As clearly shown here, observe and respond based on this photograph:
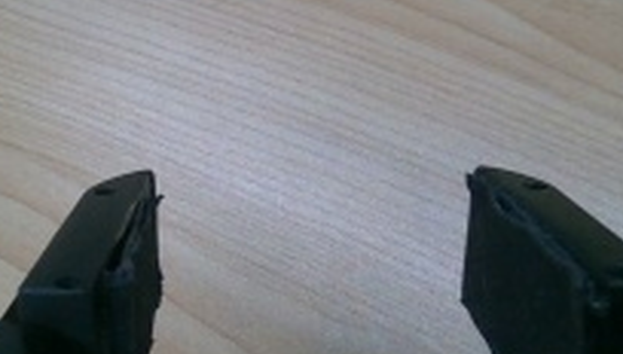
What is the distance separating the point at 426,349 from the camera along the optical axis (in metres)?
0.138

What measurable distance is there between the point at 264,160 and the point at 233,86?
0.025m

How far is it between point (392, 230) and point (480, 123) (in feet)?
0.117

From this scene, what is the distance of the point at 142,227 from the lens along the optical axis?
0.287ft

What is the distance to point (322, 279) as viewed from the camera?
147 mm

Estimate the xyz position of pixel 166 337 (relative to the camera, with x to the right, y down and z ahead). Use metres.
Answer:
(-0.032, 0.035, 0.142)

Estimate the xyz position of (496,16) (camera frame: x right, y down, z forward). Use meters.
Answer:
(0.048, -0.042, 0.179)

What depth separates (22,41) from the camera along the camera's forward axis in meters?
0.188

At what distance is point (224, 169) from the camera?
0.531 feet

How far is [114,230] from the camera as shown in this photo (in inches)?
3.13

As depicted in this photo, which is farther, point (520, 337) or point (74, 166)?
point (74, 166)

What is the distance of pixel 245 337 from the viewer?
5.57 inches

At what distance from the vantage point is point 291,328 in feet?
0.466

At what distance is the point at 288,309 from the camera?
0.472 feet

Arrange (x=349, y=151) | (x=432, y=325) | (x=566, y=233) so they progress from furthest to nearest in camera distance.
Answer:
(x=349, y=151), (x=432, y=325), (x=566, y=233)

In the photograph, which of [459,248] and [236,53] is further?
[236,53]

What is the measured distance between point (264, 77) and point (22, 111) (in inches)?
2.62

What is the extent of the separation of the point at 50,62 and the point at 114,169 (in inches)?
1.71

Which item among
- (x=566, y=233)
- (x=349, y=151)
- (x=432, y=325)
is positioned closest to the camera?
(x=566, y=233)

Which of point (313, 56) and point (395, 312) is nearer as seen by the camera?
point (395, 312)

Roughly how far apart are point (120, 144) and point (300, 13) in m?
0.061

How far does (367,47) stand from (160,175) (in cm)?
6.4

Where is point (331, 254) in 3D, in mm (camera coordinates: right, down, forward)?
(4, 17, 149)
